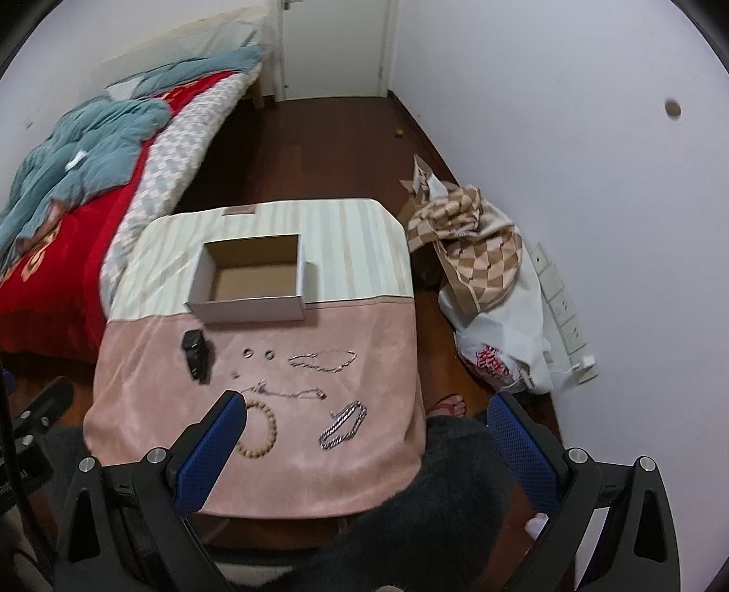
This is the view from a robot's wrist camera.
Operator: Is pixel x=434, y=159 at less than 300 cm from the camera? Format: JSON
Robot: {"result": true}
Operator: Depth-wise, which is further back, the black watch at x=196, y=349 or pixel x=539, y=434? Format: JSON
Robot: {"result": "black watch at x=196, y=349"}
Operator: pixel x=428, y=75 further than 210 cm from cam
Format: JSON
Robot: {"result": false}
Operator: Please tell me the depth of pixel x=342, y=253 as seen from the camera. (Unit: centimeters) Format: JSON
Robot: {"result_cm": 52.7}
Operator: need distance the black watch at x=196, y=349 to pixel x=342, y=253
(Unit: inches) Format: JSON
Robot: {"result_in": 11.9}
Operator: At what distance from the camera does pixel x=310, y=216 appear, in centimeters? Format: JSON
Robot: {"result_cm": 57.3}
